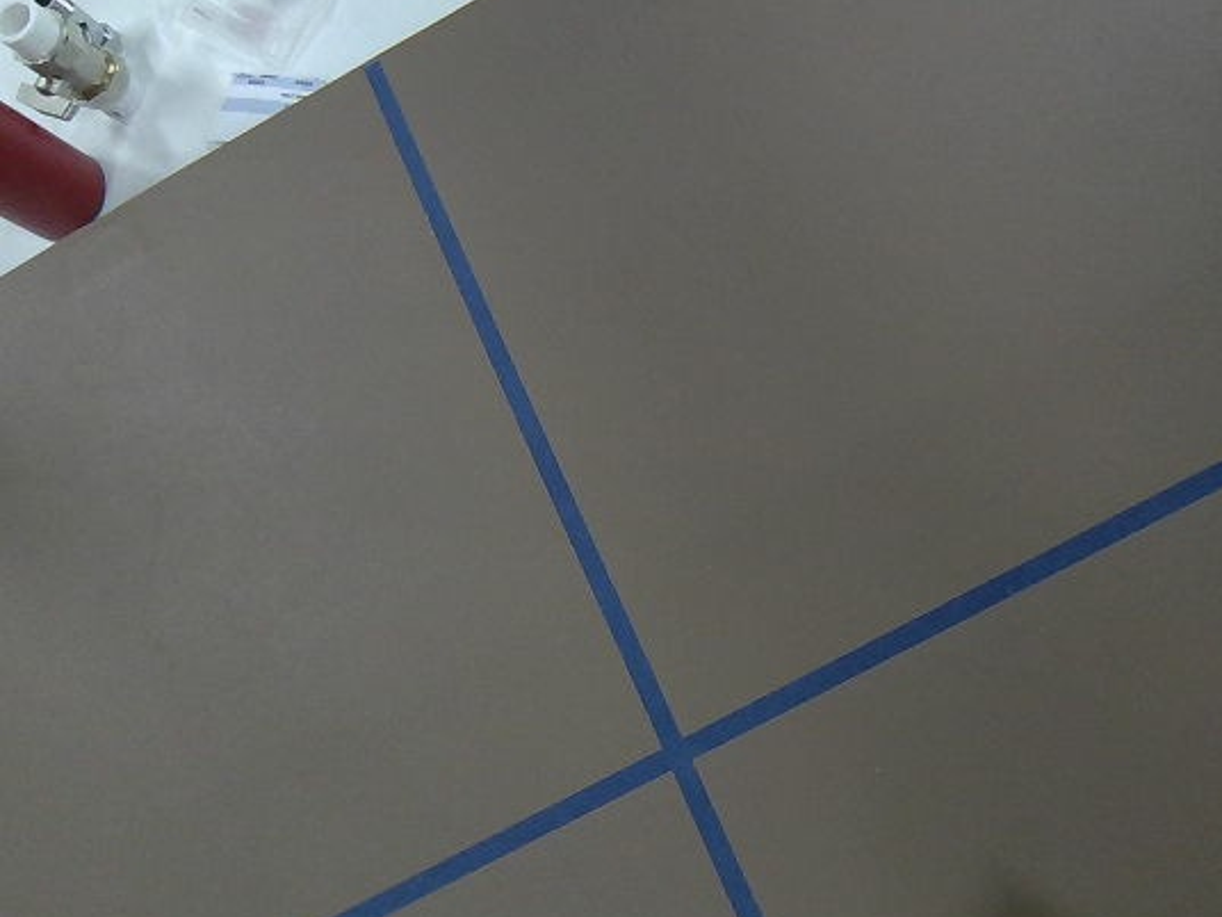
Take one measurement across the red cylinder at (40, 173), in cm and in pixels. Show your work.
Physical span ≈ 5.8 cm
Endpoints: (12, 220), (60, 142)
Span in the image = √((60 − 12)² + (220 − 142)²) = 92 px
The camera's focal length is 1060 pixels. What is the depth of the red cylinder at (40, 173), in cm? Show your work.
Distance = focal length × physical span / span in the image = 1060 × 5.8 / 92 = 66.8 cm
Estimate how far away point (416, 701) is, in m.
0.493
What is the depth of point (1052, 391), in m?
0.466
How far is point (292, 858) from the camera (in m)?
0.488
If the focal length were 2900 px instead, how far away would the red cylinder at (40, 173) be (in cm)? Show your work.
Distance = focal length × physical span / span in the image = 2900 × 5.8 / 92 = 182.8 cm
